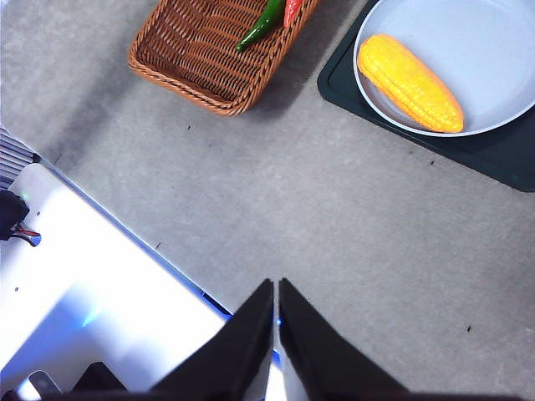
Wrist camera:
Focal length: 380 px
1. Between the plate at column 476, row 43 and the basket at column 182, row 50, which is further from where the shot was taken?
The basket.
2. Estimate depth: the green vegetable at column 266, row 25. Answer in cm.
46.4cm.
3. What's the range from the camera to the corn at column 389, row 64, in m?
0.381m.
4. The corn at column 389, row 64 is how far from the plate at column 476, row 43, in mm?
109mm.
